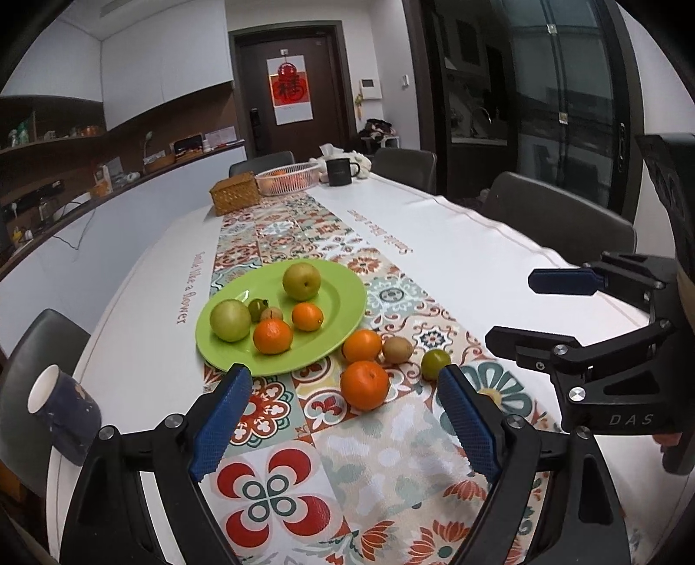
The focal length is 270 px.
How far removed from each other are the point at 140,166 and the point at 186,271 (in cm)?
192.0

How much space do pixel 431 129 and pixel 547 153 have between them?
1.129 metres

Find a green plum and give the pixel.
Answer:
[435,364]

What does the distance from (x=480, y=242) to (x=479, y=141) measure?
6.849 ft

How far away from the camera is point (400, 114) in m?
1.789

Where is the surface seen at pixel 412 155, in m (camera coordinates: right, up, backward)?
(0.230, 0.478, -0.801)

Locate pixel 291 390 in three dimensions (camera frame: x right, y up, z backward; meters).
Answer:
(-0.050, -0.091, -0.240)

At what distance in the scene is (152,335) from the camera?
0.330 meters

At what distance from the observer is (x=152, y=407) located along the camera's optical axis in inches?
8.82

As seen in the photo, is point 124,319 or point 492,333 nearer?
point 492,333

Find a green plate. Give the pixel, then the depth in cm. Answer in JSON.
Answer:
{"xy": [342, 304], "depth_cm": 31.7}

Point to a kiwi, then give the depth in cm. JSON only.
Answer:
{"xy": [398, 349], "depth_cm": 23.8}

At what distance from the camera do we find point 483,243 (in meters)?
0.436

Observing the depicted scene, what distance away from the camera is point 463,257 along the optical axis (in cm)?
39.9

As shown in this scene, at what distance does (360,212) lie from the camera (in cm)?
62.0

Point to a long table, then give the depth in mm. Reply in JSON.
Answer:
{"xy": [456, 243], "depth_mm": 443}

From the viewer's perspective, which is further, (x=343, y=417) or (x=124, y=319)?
(x=124, y=319)

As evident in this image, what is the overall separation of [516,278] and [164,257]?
30.80 inches

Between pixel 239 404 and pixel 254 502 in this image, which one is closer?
pixel 239 404

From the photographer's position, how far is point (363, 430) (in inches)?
7.82

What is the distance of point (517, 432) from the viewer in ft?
0.204
